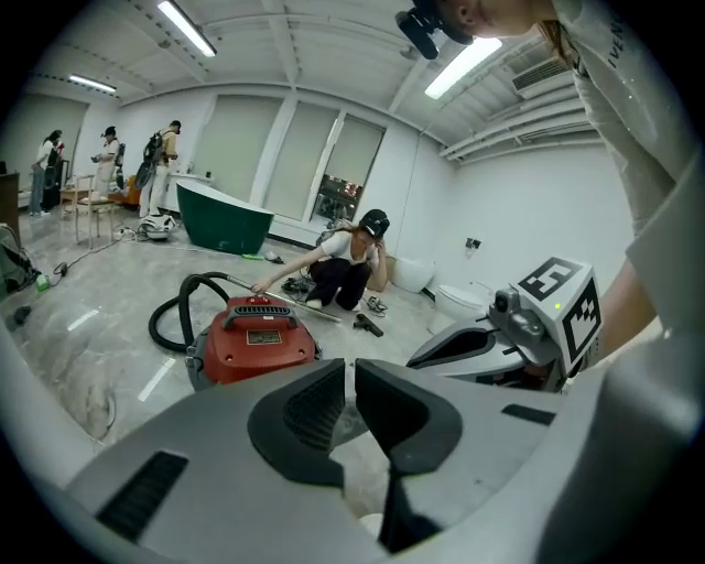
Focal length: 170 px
At what distance from the camera does the surface at (218, 253) appear? Use a full sentence.
Measured from the camera, the surface at (218, 253) is 4.8 ft away.
At what distance from the camera does the surface at (412, 140) appear? Use a full sentence.
Measured from the camera, the surface at (412, 140) is 7.9 ft away.
At what distance from the camera does the green bathtub at (223, 218) appear? Use a full sentence.
Measured from the camera, the green bathtub at (223, 218) is 4.4 ft away.
At what distance from the camera does the vacuum cleaner at (255, 337) appear? Use a full sentence.
Measured from the camera, the vacuum cleaner at (255, 337) is 0.9 ft away.
At what distance from the camera does the surface at (389, 346) appear? Use a full sentence.
Measured from the camera, the surface at (389, 346) is 3.6 ft away.
At what distance from the camera does the surface at (401, 279) appear? Use a full sentence.
Measured from the camera, the surface at (401, 279) is 8.6 ft away.
Estimate depth: the surface at (413, 182). Use a full sentence.
Looking through the camera, the surface at (413, 182) is about 8.8 ft away.
The surface at (429, 262) is how far from the camera? Use a full sentence.
The distance between the camera and the surface at (429, 262) comes out to 8.2 ft.
